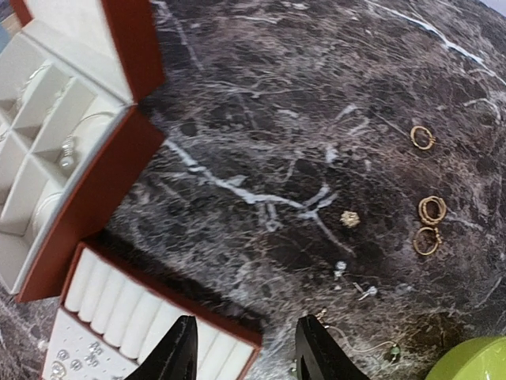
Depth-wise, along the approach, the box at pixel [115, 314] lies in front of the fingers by 5 cm.
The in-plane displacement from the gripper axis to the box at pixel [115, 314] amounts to 10 cm left and 7 cm down.
